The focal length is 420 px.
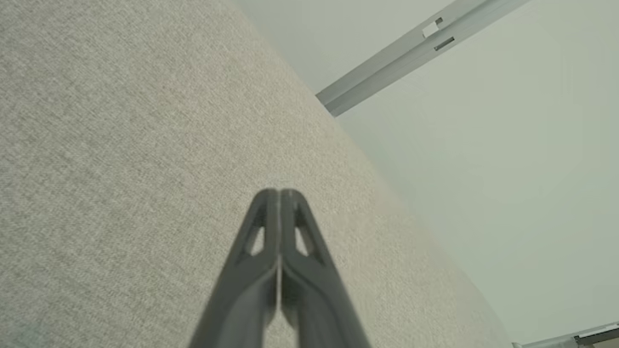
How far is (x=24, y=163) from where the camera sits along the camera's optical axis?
155 millimetres

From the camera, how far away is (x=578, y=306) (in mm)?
1150

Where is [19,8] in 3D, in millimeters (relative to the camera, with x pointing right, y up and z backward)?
(-137, 79, -183)

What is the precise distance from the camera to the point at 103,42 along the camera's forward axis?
0.217 meters

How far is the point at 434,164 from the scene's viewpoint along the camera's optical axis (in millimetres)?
904

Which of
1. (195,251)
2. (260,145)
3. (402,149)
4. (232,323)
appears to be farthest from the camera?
(402,149)

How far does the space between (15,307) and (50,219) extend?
0.116 feet

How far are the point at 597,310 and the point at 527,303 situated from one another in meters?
0.177

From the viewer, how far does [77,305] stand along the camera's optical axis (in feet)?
0.495

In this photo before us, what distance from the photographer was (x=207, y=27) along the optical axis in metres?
0.323

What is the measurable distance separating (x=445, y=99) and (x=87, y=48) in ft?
2.337

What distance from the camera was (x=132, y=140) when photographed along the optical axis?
20.4 centimetres

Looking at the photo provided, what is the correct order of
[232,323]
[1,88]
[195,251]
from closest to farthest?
[232,323]
[1,88]
[195,251]

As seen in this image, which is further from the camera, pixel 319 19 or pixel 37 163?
pixel 319 19

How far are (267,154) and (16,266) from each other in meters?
0.186

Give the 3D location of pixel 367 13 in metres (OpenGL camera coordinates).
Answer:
(0.097, 0.269, -0.707)

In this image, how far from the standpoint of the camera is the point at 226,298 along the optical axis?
0.069 meters

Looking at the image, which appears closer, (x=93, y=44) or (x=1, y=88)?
(x=1, y=88)

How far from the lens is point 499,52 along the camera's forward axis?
2.449 ft

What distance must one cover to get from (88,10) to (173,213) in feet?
0.409

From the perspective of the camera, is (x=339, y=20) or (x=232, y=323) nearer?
(x=232, y=323)

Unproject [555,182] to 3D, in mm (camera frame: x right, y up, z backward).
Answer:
(510, -17, -908)

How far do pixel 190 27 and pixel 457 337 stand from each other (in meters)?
0.401
